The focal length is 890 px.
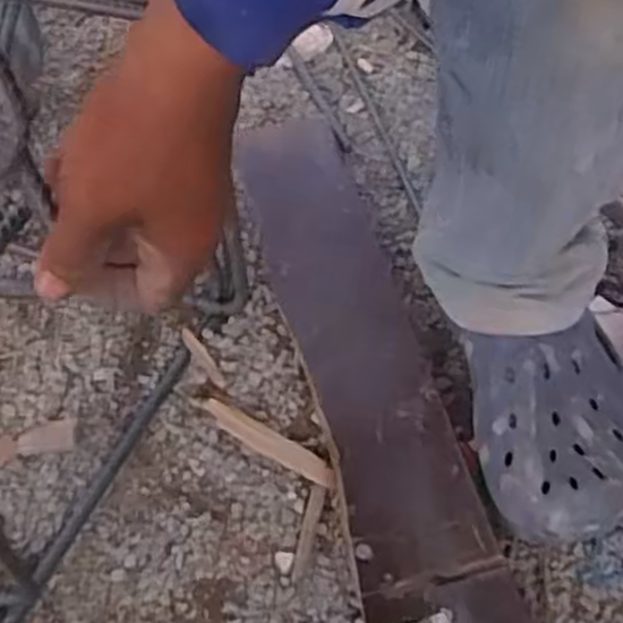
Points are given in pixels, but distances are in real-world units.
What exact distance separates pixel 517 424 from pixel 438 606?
12.4cm

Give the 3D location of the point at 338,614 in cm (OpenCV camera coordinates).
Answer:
(1.6, 18.7, 55.4)

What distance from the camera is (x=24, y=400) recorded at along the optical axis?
26.79 inches

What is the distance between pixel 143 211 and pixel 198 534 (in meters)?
0.317

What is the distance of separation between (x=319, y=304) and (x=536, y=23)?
33.2cm

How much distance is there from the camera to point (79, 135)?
1.105 feet

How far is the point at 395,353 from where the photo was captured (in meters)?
0.656

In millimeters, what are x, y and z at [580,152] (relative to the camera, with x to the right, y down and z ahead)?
(137, -81, 459)

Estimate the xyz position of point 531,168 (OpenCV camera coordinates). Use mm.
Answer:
(120, -78, 490)

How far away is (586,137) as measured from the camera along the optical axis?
451 millimetres

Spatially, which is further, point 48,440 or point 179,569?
point 48,440

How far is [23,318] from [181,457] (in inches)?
8.14

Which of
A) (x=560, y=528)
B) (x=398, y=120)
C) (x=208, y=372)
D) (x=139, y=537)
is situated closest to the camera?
(x=560, y=528)

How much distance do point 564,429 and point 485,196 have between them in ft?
0.510

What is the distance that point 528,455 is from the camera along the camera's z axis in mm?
557

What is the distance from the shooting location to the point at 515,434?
0.567 metres

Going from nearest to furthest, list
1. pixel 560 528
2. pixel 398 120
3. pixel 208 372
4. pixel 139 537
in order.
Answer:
1. pixel 560 528
2. pixel 139 537
3. pixel 208 372
4. pixel 398 120

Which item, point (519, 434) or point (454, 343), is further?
point (454, 343)

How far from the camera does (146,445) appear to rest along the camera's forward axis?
644mm

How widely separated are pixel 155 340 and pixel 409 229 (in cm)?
23.8

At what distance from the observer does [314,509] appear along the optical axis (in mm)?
598

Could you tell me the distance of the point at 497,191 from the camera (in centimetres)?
54.1
